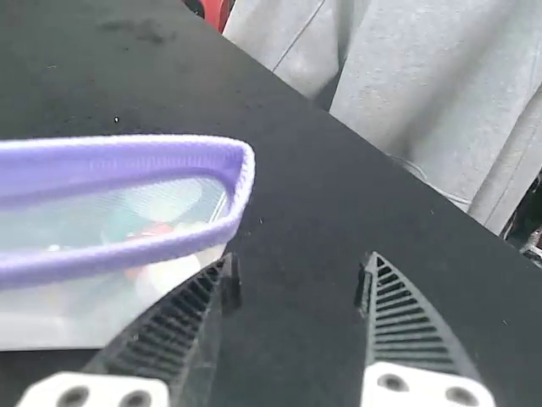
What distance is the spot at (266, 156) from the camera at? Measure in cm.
45.3 cm
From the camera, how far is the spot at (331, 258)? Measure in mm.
371 mm
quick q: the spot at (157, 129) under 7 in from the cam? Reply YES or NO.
NO
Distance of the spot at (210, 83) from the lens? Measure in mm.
531 mm
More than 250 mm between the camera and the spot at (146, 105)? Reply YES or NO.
YES
